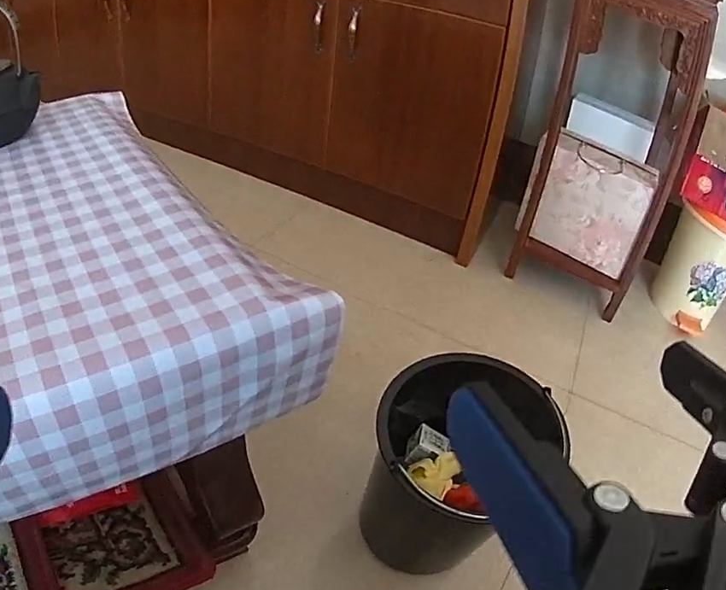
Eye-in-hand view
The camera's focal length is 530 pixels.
point 221,77 camera distance (centimeters) ... 127.0
point 621,269 distance from point 519,443 (centimeters) ... 117.3
point 519,443-to-point 430,199 depth gap (centimeters) ... 110.8
nearer the camera, point 96,202 or point 309,76 ... point 96,202
Distance (point 94,22, point 96,202) (centimeters) ... 134.4
camera-to-point 621,269 distance (centimeters) ... 111.4
